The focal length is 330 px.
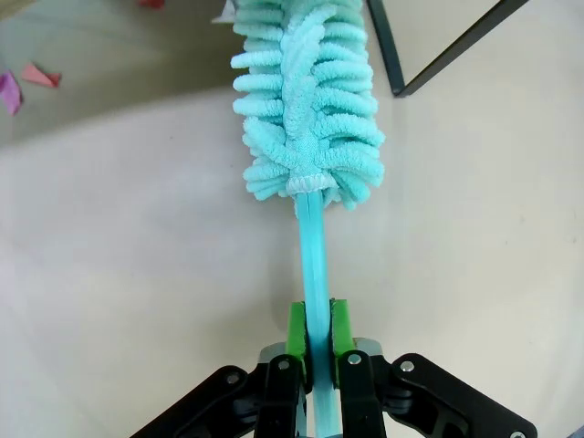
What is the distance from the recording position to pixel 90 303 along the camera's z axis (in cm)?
20.4

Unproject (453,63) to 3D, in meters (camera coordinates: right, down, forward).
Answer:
(0.129, -0.130, 0.225)

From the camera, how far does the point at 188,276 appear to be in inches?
8.28

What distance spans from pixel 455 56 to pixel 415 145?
9.0cm

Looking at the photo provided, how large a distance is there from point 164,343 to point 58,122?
0.18m

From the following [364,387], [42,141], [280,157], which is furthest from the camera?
[42,141]

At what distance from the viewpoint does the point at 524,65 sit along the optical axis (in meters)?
0.23

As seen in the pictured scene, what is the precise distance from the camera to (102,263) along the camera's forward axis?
0.20 m

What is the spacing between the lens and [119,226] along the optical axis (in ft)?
0.67

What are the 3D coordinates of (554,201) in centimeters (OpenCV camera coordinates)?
(23.9, -2.1, 23.7)

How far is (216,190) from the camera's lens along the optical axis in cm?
21.1

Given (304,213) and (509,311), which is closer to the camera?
(304,213)

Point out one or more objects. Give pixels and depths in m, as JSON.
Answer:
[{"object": "shelf leg", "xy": [444, 58], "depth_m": 0.144}]

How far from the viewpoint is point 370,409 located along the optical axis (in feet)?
0.26

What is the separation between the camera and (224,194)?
8.34 inches

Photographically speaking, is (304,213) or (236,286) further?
(236,286)

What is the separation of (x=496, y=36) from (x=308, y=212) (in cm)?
26.8

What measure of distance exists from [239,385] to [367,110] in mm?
109
